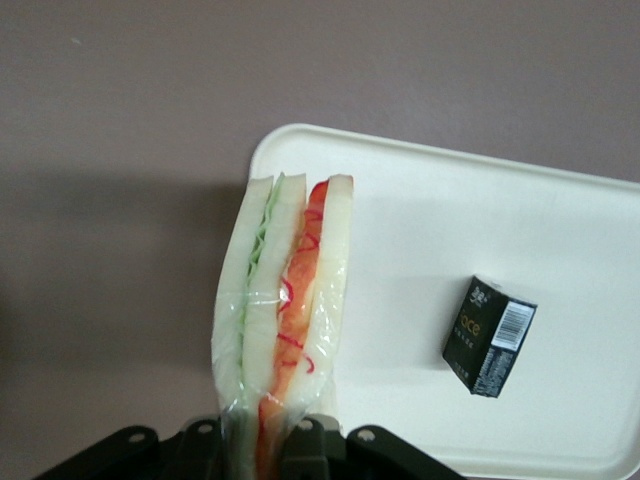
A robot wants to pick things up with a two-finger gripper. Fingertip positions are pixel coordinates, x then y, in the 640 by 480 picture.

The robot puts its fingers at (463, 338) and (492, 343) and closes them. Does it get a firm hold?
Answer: No

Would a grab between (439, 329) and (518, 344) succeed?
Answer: Yes

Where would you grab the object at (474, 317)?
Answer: [[454, 379], [478, 273]]

